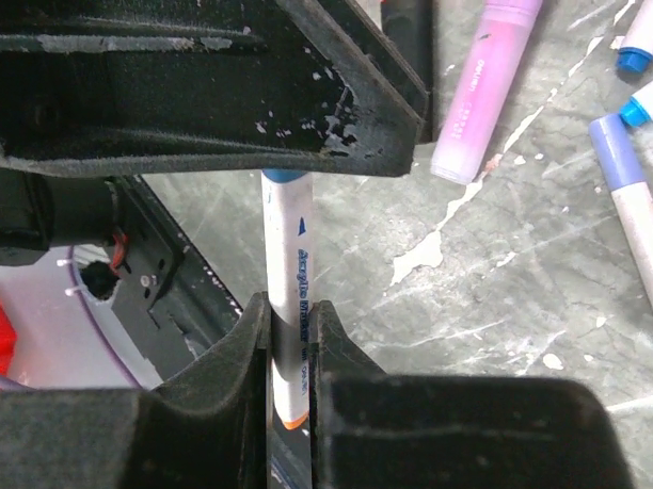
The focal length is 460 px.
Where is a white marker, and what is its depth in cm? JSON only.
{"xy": [285, 185], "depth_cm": 12.6}
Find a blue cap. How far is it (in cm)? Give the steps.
Position in the image: (621, 169)
Edges: (603, 116), (627, 184)
Span in the image = sqrt((627 - 603)^2 + (184 - 116)^2) = 72 px
Physical span ≈ 2.9 cm
Distance = focal length * physical span / span in the image = 460 * 2.9 / 72 = 18.5 cm
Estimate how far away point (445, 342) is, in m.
0.248
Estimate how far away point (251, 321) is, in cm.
12.0
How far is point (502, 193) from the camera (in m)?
0.224
